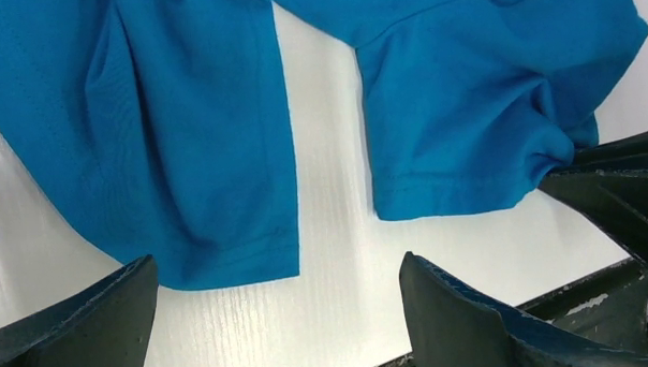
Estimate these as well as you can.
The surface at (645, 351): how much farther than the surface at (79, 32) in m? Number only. 0.210
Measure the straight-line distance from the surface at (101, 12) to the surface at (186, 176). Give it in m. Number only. 0.062
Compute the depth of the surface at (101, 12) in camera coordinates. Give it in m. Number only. 0.154
